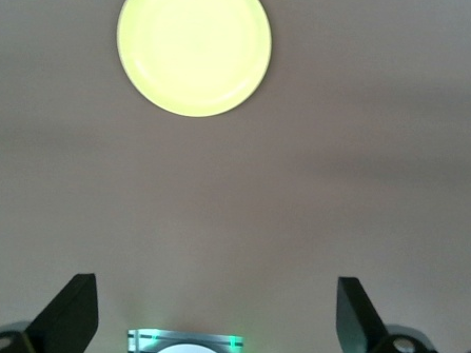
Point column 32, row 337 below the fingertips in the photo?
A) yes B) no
A)
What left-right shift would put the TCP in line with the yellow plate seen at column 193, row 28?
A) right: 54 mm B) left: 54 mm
B)
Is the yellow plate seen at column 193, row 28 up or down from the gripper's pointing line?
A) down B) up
B)
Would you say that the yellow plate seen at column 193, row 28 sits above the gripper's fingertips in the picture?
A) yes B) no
A)
